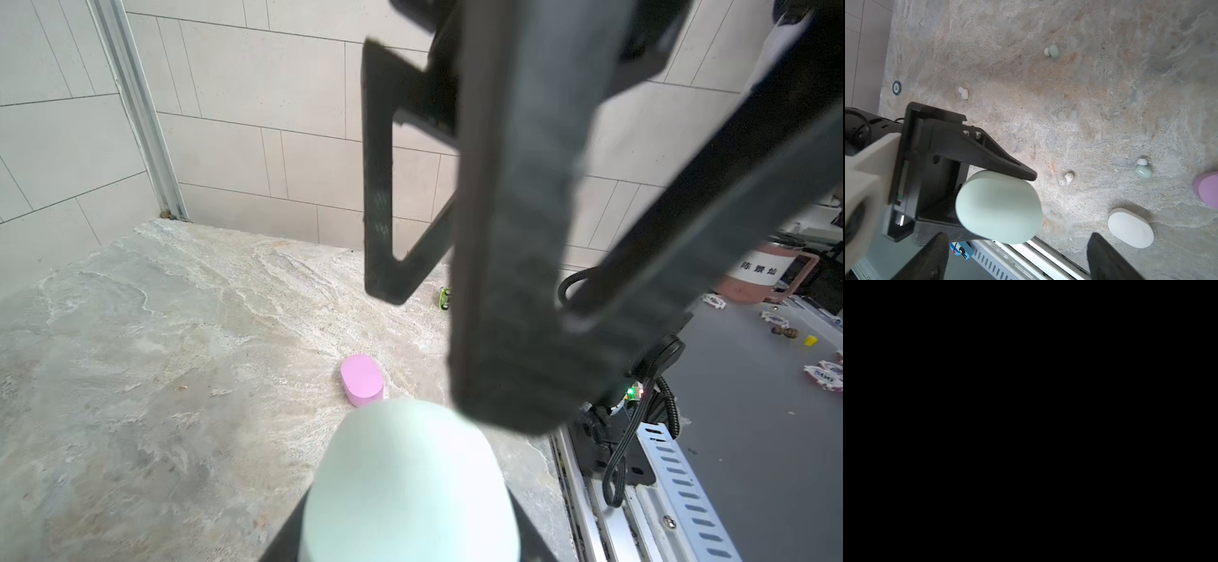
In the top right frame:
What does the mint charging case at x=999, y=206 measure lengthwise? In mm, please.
58 millimetres
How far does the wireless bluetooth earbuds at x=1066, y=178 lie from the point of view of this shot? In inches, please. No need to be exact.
12 inches
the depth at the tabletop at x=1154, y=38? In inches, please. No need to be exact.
10 inches
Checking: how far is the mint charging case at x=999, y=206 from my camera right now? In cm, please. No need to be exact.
12 centimetres
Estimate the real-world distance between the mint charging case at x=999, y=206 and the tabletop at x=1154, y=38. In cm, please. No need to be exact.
31 centimetres
